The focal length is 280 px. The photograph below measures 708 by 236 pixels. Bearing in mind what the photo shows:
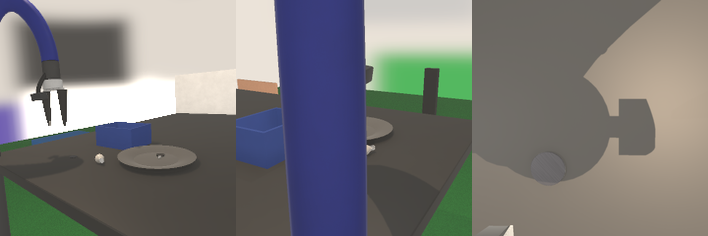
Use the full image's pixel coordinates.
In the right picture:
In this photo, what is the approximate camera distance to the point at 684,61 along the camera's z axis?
183mm

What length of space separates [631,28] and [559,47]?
5.0cm

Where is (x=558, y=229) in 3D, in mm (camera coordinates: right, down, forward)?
(-24, 86, 213)

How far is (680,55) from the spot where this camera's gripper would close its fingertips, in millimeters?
131

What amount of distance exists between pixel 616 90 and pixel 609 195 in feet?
0.26

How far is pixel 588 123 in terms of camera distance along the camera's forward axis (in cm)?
19.8

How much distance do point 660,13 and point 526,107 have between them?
4.44 inches

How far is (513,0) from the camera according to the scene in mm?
191

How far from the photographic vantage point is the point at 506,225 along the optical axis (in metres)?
0.22

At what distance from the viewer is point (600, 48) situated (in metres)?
0.19

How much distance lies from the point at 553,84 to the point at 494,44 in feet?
0.16

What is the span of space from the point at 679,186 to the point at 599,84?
3.69 inches

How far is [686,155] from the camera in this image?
0.633 ft

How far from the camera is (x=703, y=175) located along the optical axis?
19.4 centimetres

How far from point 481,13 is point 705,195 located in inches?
8.00

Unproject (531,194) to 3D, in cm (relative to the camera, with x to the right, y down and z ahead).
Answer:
(-4.4, 5.8, 21.1)

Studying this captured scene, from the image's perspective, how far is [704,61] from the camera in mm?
182

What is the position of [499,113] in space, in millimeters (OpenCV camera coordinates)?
(-66, -3, 204)

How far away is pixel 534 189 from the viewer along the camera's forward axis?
210mm
